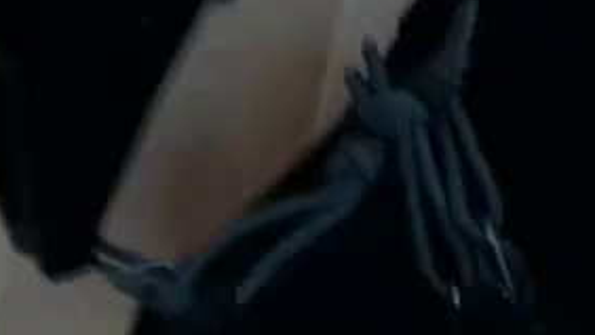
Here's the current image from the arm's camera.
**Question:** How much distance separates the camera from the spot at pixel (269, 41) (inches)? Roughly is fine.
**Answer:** Approximately 9 inches.

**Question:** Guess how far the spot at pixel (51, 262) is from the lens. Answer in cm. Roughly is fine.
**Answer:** It's roughly 16 centimetres from the lens.

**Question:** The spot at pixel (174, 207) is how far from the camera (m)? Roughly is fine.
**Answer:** 0.21 metres from the camera.

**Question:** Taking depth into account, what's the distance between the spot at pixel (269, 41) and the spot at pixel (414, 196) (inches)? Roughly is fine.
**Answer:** roughly 4 inches

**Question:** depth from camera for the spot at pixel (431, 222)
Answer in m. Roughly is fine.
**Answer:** It's about 0.15 metres away.

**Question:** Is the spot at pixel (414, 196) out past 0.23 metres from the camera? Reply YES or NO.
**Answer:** NO

